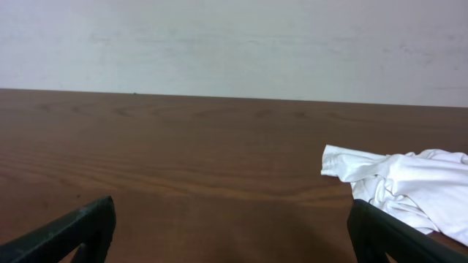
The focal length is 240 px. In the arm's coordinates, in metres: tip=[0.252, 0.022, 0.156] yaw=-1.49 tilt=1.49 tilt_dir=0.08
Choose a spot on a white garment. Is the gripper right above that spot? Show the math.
White garment: pixel (412, 183)
Spot straight below the gripper: below the picture
Gap right in the picture: about 0.230 m
Gap up in the picture: about 0.172 m
Picture right, in the arm's axes = (cos(yaw), sin(yaw)) = (cos(-1.49), sin(-1.49)) = (0.081, -0.997)
Picture up, in the arm's axes = (-sin(yaw), cos(yaw)) = (0.997, 0.081)
Move = gap right * picture right + gap up * picture up = 0.230 * (0.081, -0.997) + 0.172 * (0.997, 0.081) = (0.190, -0.215) m
New position = tip + move = (0.252, 0.022) + (0.190, -0.215) = (0.442, -0.193) m
Distance to move = sqrt(0.190^2 + (-0.215)^2) = 0.287 m
Lined up (within 0.02 m)? 0.287 >= 0.02, so no
